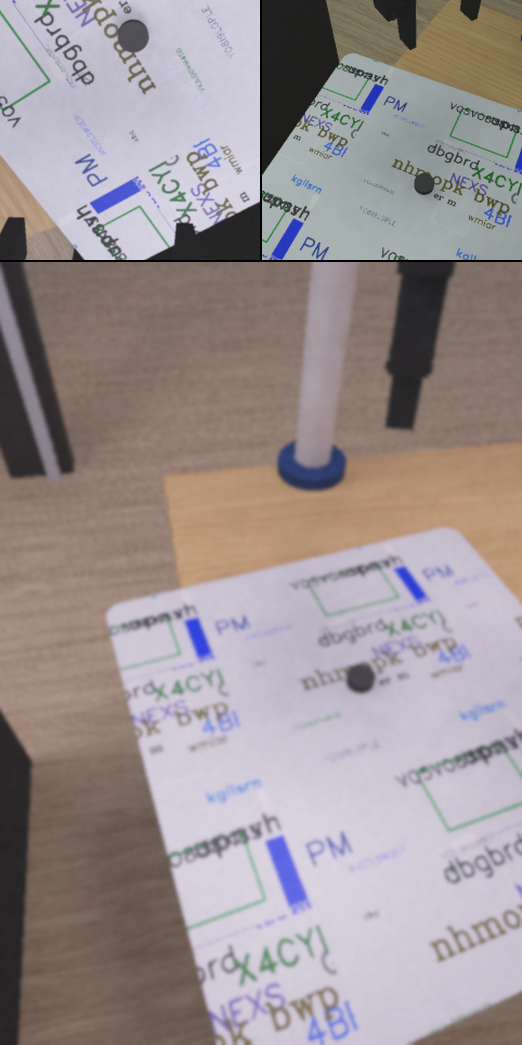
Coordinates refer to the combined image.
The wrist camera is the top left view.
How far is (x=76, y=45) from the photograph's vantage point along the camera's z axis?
1.349 ft

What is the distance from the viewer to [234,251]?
881mm

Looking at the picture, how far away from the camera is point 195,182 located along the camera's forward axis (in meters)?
0.466

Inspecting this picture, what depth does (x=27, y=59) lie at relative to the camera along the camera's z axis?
416 mm

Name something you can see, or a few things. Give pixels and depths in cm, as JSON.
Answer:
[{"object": "cap", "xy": [133, 36], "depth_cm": 39.6}]

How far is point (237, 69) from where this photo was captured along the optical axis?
1.378ft

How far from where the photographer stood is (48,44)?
16.16 inches

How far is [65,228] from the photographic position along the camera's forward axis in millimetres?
487

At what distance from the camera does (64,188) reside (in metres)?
0.468
